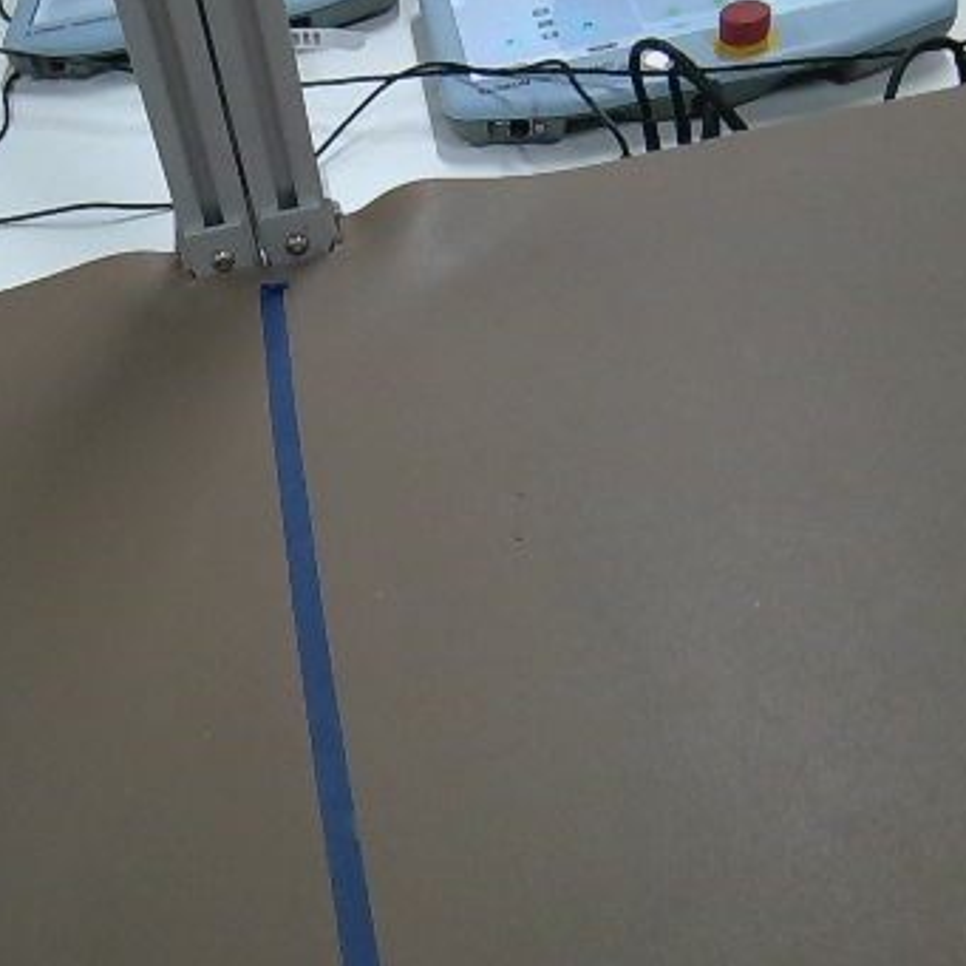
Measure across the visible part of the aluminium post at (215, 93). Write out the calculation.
Actual span ≈ 6.1 cm
Edges: (147, 110), (298, 73)
Span in pixels = √((298 − 147)² + (110 − 73)²) = 155 px
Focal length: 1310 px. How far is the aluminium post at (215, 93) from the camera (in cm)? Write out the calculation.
Distance from the camera = focal length × actual span ÷ span in pixels = 1310 × 6.1 ÷ 155 = 51.6 cm
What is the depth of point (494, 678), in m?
0.41
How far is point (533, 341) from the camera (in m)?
0.51
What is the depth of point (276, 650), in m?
0.43
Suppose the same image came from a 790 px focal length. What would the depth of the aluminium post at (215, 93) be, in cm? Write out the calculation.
Distance from the camera = focal length × actual span ÷ span in pixels = 790 × 6.1 ÷ 155 = 31.1 cm
